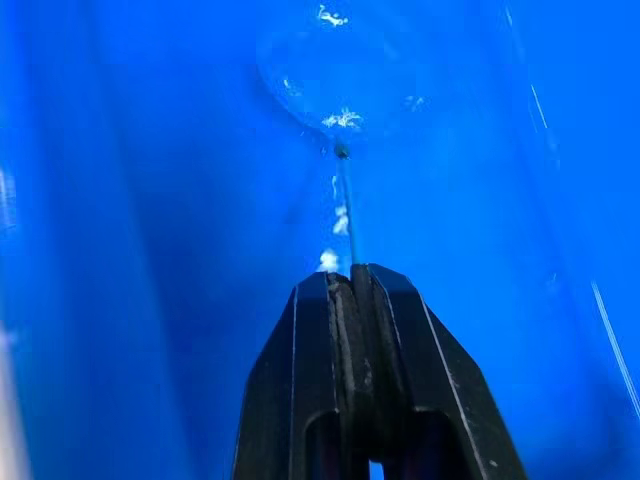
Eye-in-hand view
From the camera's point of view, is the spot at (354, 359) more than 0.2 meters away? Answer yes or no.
no
